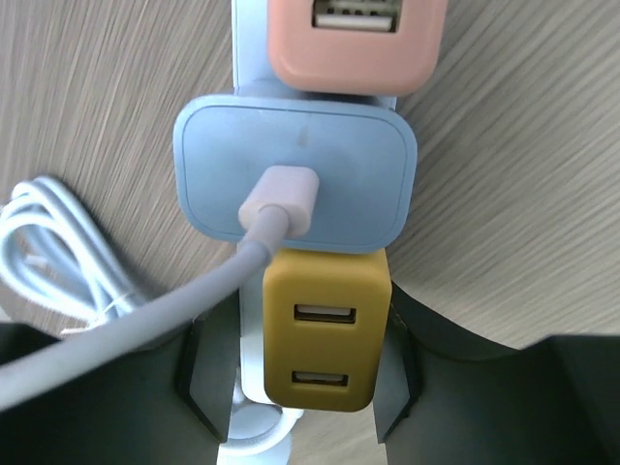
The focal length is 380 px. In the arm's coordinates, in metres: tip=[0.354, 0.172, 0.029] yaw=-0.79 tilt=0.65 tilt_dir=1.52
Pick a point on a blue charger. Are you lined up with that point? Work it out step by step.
Blue charger: pixel (360, 147)
Where the gripper would land, going straight down: (320, 262)
Gap right in the image: about 0.032 m
Gap up in the image: about 0.060 m
Image right, in the arm's axes = (cos(yaw), sin(yaw)) = (cos(-0.79), sin(-0.79)) = (0.704, -0.710)
Image up, in the arm's axes = (-sin(yaw), cos(yaw)) = (0.710, 0.704)
Move = gap right * image right + gap up * image up = 0.032 * (0.704, -0.710) + 0.060 * (0.710, 0.704) = (0.065, 0.020) m
Goal = tip + move = (0.354, 0.172) + (0.065, 0.020) = (0.419, 0.192) m
Length of the move = sqrt(0.065^2 + 0.020^2) = 0.068 m
Lined up (within 0.02 m)? 0.068 >= 0.02, so no
